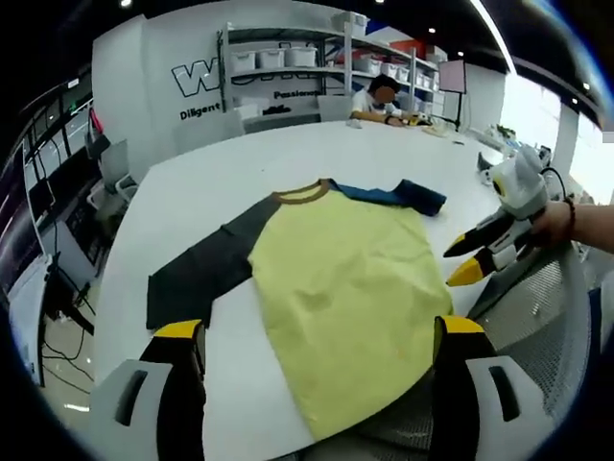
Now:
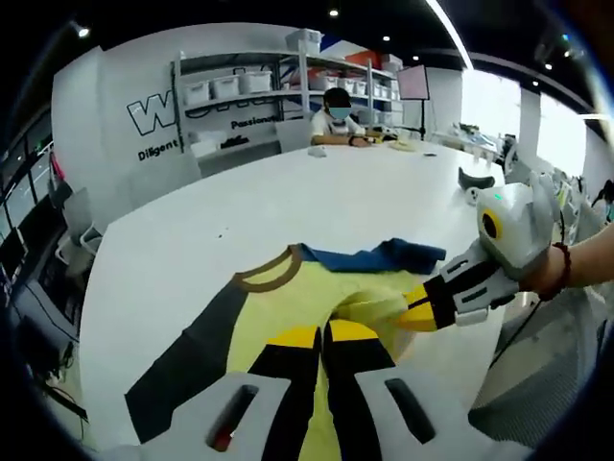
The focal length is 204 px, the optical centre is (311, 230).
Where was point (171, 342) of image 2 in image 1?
[207, 234]
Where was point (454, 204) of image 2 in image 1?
[472, 183]
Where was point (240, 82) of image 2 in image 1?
[285, 55]
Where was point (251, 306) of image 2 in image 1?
[283, 212]
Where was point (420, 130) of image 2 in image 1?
[456, 122]
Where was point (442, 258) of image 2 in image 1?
[443, 202]
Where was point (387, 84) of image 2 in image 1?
[430, 75]
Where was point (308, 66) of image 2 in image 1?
[353, 48]
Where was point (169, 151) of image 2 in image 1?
[211, 112]
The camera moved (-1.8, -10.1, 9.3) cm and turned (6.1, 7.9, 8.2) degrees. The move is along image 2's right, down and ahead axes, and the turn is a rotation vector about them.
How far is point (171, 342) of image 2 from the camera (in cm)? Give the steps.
Match in image 1: (207, 234)
Lens distortion: too large to triangulate
Estimated depth ≈ 23.0 cm
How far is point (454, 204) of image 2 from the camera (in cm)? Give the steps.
Match in image 1: (472, 183)
Lens distortion: too large to triangulate
Estimated depth ≈ 54.4 cm
